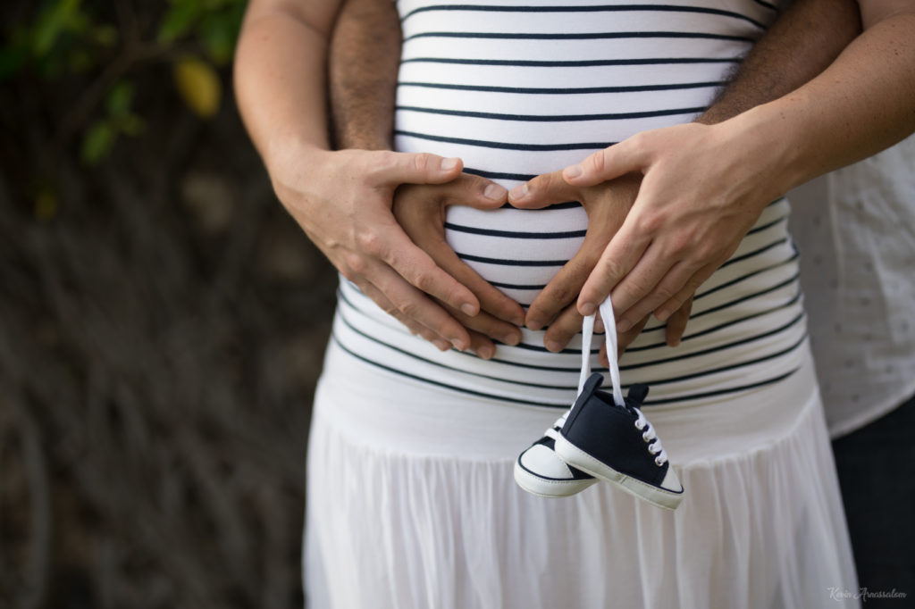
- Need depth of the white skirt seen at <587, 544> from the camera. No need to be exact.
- Roughly 0.64 m.
